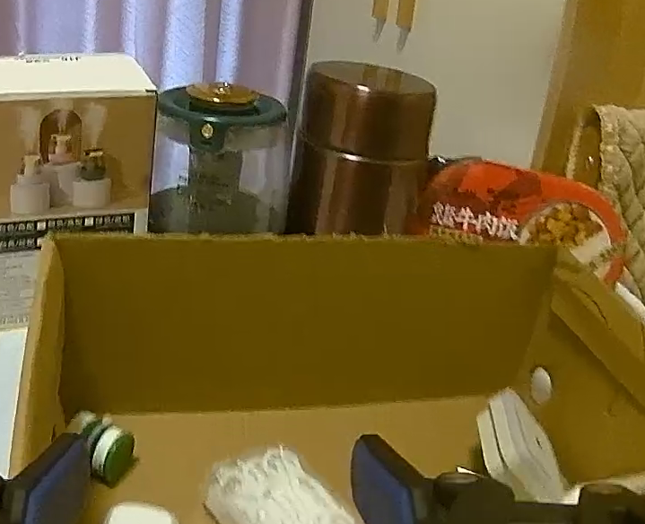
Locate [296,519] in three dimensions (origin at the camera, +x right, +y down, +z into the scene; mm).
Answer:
(-11, 133, 330)

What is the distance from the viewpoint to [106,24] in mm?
1226

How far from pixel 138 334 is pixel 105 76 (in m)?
0.188

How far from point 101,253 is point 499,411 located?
25.2cm

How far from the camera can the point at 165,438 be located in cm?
39.3

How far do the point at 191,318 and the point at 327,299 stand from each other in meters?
0.082

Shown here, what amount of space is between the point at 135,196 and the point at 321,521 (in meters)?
0.259

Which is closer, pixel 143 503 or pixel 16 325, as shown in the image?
pixel 143 503

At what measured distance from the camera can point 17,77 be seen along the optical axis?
406 mm

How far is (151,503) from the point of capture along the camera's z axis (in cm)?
34.7

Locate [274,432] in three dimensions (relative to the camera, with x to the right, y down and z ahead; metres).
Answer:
(-0.030, 0.108, 0.417)

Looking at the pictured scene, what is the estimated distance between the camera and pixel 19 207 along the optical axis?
1.370ft

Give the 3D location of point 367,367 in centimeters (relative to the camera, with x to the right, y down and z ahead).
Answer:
(3.0, 6.9, 43.9)

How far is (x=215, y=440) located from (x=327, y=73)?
0.290 metres

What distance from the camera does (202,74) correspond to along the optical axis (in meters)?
1.340

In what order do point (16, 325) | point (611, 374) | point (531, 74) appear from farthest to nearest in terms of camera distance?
point (531, 74)
point (16, 325)
point (611, 374)

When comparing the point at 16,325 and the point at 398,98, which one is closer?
the point at 16,325

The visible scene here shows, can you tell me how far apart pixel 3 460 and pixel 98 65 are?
0.927 ft

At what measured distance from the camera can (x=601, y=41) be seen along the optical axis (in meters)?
0.656

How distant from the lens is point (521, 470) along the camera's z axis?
0.361m

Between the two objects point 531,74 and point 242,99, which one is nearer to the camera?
point 242,99

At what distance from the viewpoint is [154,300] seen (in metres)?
0.369

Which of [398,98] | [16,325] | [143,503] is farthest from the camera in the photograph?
[398,98]
